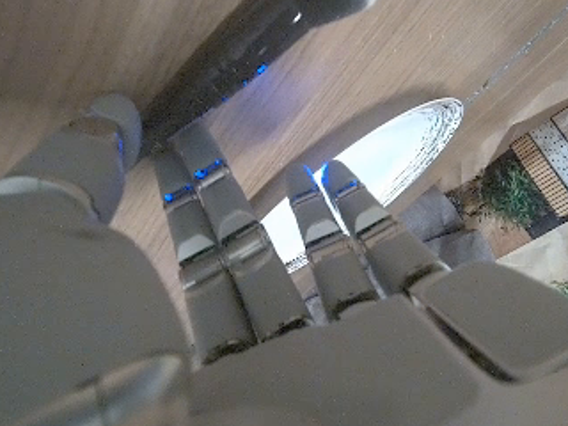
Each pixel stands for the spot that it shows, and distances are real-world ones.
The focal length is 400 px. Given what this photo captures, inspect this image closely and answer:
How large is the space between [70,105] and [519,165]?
0.619 metres

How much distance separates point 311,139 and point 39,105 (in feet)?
0.525

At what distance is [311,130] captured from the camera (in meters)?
0.242

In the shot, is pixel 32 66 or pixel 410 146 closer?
pixel 32 66

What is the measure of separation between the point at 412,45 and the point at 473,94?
0.185 m

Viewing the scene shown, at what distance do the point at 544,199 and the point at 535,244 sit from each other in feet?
0.198

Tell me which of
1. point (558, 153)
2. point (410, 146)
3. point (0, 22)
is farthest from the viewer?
point (558, 153)

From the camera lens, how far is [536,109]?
0.577 m

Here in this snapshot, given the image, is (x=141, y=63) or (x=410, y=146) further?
(x=410, y=146)

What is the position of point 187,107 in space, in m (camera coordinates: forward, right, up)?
(0.138, -0.033, 0.033)

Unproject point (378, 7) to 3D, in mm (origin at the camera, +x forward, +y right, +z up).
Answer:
(183, 43, 85)

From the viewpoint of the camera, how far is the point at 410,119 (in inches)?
12.39

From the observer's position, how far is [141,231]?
8.55 inches

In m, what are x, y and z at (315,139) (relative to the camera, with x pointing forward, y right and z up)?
(0.255, 0.020, 0.043)

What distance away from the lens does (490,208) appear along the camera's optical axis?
2.005 ft

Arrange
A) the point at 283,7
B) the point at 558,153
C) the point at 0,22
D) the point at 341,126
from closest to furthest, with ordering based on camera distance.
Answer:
the point at 0,22, the point at 283,7, the point at 341,126, the point at 558,153

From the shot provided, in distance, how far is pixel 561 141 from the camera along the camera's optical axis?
1.827 feet

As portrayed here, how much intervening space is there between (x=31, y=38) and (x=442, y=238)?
2.179 feet

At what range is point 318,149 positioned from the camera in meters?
0.265

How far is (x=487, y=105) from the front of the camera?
44.7 cm

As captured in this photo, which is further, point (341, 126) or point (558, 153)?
point (558, 153)

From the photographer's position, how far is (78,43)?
0.113m

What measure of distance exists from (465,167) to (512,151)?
0.066 meters
